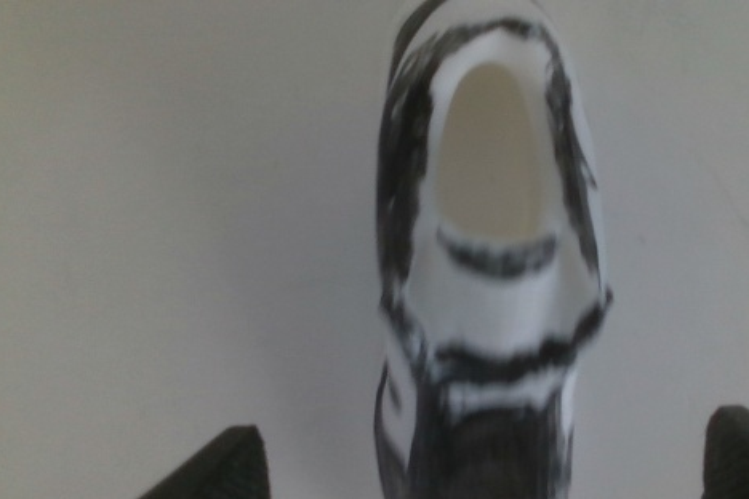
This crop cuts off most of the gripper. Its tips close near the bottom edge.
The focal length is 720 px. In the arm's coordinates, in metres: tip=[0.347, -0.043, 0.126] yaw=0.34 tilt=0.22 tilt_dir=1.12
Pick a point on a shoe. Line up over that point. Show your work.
Shoe: at (485, 320)
Where the gripper would land: (454, 383)
Gap right in the picture: about 0.007 m
Gap up in the picture: about 0.014 m
Picture right, in the arm's axes = (cos(yaw), sin(yaw)) = (cos(0.34), sin(0.34)) = (0.943, 0.333)
Picture up, in the arm's axes = (-sin(yaw), cos(yaw)) = (-0.333, 0.943)
Move = gap right * picture right + gap up * picture up = 0.007 * (0.943, 0.333) + 0.014 * (-0.333, 0.943) = (0.002, 0.016) m
New position = tip + move = (0.347, -0.043) + (0.002, 0.016) = (0.349, -0.027) m
Distance to move = sqrt(0.002^2 + 0.016^2) = 0.016 m
Lined up already (within 0.02 m)? 0.016 < 0.02, so yes
